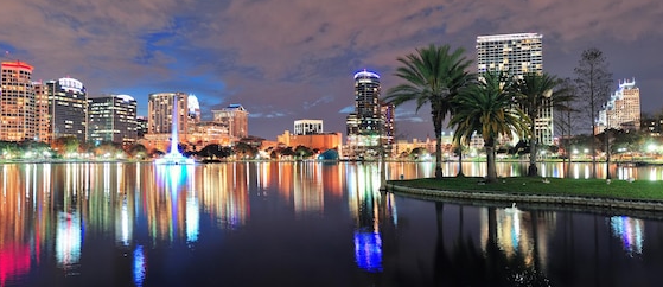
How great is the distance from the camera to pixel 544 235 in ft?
58.1

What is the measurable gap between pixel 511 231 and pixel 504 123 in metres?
18.1

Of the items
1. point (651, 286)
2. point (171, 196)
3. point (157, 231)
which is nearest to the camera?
point (651, 286)

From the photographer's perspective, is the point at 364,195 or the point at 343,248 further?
the point at 364,195

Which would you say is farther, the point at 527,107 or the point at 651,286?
the point at 527,107

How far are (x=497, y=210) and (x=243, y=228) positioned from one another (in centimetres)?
1335

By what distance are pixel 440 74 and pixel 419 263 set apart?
92.9 feet

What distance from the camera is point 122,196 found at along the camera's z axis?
1320 inches

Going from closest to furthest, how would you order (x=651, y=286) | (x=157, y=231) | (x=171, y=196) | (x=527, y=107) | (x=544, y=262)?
1. (x=651, y=286)
2. (x=544, y=262)
3. (x=157, y=231)
4. (x=171, y=196)
5. (x=527, y=107)

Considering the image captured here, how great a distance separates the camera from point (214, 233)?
18708 mm

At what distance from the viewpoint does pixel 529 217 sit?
862 inches

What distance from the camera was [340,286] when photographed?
38.1 ft

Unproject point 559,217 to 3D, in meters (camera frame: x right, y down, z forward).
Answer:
(10.84, 3.54, 22.02)

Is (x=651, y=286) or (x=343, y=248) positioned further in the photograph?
(x=343, y=248)

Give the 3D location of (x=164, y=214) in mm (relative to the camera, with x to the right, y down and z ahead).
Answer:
(-8914, 3762, 24092)

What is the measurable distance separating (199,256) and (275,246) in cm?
291

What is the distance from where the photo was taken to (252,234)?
18747 mm

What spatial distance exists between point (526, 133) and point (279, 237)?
25.4 m

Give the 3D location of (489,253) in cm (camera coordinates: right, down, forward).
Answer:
(508, 354, 1485)

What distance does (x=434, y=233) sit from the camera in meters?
18.7

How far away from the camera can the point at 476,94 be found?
34631 millimetres

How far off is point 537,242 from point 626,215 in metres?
9.20

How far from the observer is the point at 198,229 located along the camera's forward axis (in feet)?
63.9
